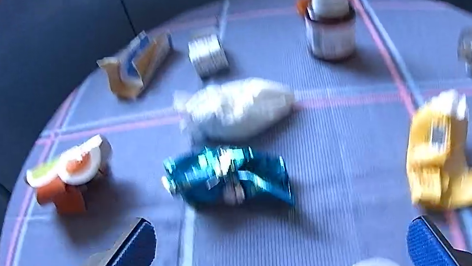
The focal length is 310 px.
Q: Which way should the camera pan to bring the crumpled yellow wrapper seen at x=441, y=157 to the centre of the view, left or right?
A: Right
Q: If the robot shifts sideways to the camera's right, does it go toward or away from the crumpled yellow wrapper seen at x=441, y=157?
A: Toward
